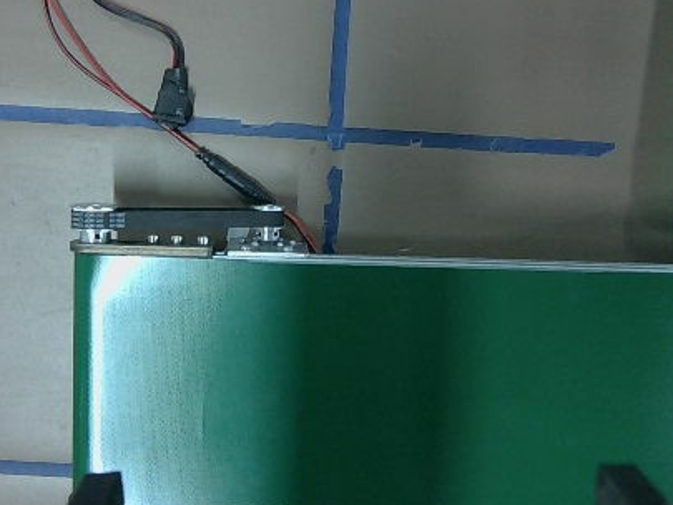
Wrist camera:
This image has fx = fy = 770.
1. What's the depth to pixel (102,326)?
Roughly 43.5 centimeters from the viewpoint.
2. Is pixel (118,32) less than 100 centimeters from the camera?
Yes
3. Could you estimate how far pixel (125,477) is from the camera?
It's about 44.8 centimeters away.
